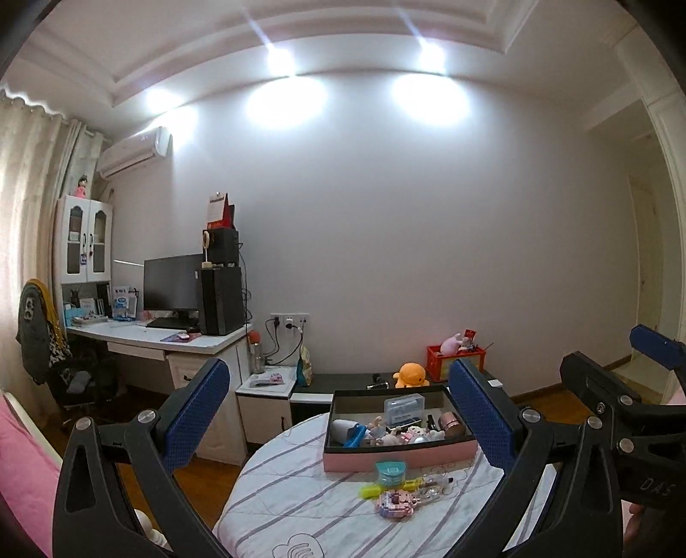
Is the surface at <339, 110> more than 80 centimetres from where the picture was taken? Yep.
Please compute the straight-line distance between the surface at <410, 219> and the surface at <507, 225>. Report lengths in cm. Approx. 72.6 centimetres.
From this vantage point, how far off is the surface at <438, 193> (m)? Approx. 1.538 metres.
